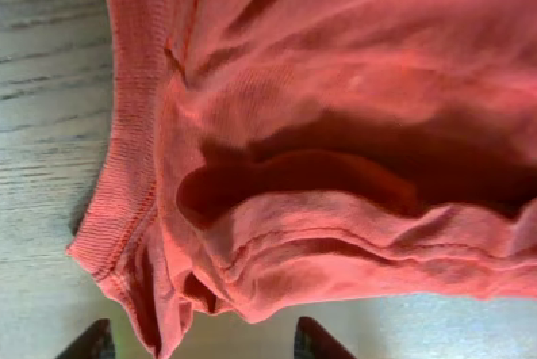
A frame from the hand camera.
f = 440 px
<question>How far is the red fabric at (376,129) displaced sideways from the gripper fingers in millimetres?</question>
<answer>right: 40</answer>
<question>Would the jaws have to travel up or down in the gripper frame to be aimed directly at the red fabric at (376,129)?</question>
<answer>up</answer>
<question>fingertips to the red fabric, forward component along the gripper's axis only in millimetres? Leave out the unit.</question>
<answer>27</answer>
